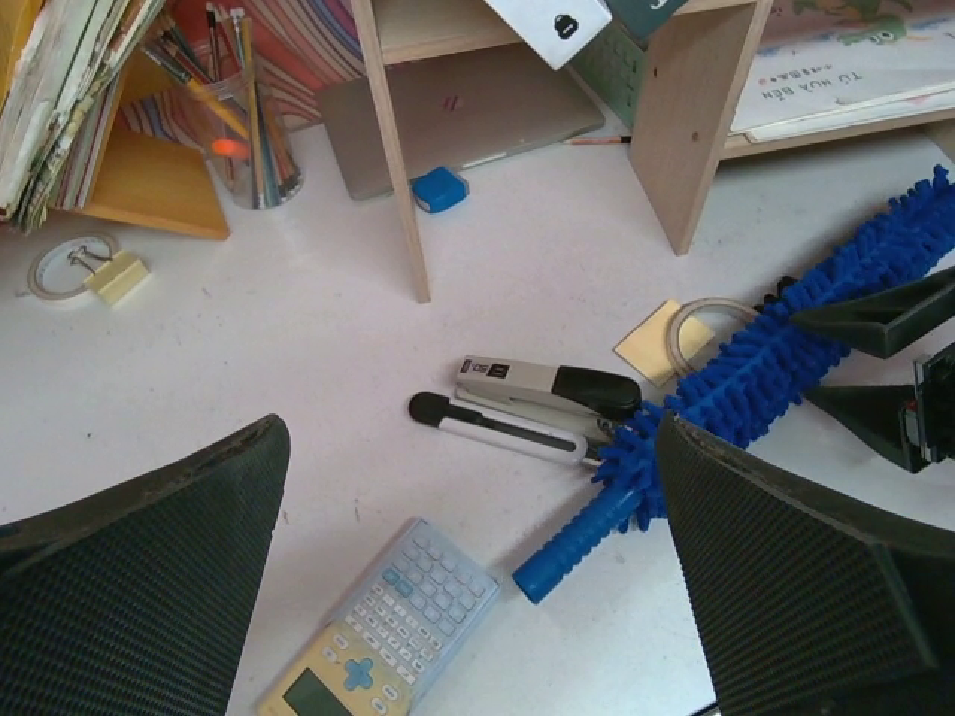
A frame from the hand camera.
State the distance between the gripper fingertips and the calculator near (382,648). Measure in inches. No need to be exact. My estimate: 12 inches.
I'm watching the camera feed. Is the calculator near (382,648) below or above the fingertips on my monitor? The calculator near (382,648) appears below the fingertips in the photo.
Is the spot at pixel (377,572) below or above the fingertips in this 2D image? The spot at pixel (377,572) appears below the fingertips in the 2D image.
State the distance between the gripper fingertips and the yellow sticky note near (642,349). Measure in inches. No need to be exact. My estimate: 15 inches.
